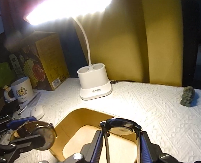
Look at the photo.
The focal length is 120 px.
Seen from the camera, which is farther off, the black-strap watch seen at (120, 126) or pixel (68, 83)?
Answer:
Pixel (68, 83)
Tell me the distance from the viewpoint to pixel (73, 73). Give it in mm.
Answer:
Around 545 mm
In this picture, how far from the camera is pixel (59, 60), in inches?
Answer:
Around 19.1 in
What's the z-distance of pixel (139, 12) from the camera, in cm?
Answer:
Around 28.1 cm
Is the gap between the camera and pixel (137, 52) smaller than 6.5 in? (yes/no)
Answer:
No
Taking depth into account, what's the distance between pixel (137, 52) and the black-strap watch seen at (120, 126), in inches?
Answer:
Around 11.5 in
